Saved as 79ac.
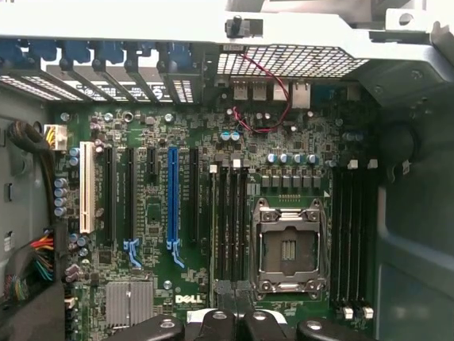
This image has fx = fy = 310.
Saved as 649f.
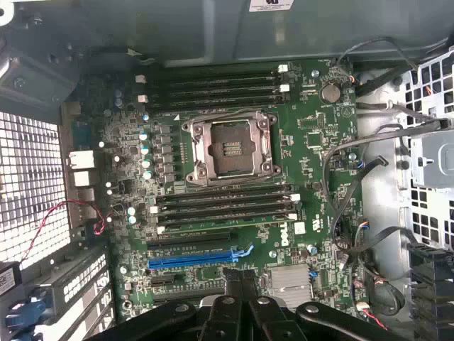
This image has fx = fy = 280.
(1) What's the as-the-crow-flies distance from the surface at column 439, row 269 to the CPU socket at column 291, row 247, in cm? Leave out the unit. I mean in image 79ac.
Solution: 12.4
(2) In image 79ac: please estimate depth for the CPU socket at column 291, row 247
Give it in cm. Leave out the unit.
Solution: 31.8
